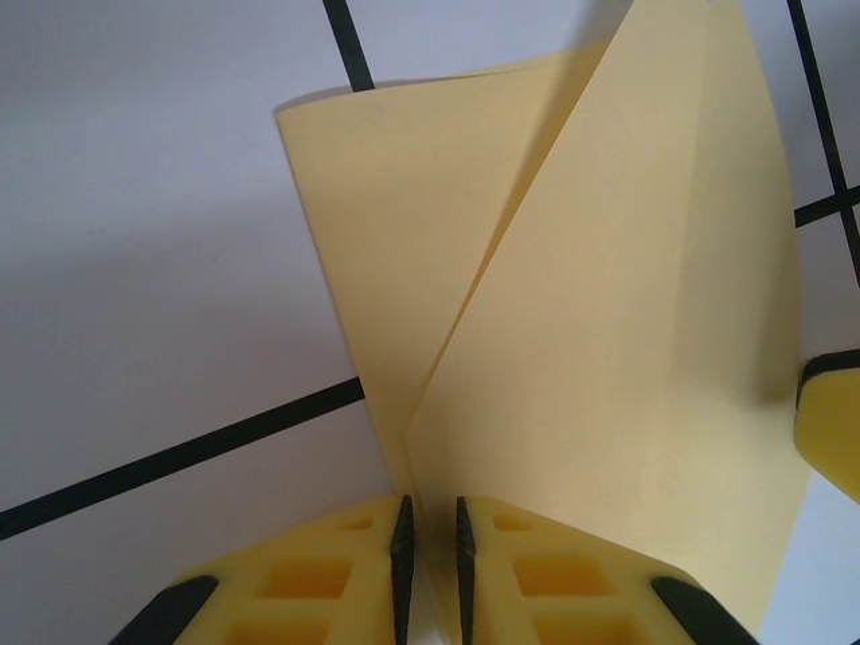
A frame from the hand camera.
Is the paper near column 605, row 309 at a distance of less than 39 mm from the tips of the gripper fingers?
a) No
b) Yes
a

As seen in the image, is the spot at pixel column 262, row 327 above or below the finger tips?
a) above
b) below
a

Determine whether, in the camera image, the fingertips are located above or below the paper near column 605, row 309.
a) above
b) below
b

